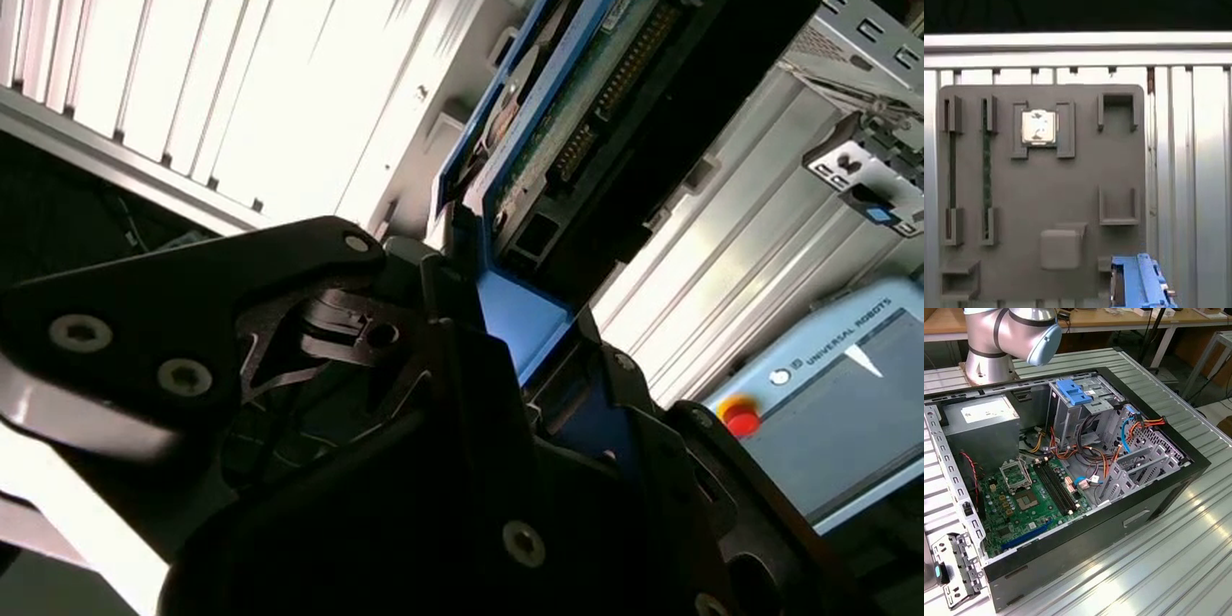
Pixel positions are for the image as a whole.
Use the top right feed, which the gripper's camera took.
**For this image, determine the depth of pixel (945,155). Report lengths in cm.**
46.7 cm

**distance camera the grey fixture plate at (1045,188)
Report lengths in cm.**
46.1 cm

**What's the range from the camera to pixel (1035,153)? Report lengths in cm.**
46.3 cm

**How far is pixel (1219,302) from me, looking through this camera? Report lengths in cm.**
45.2 cm

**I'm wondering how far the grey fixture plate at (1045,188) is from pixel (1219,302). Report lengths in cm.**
21.6 cm

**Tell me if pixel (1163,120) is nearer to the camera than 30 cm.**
No

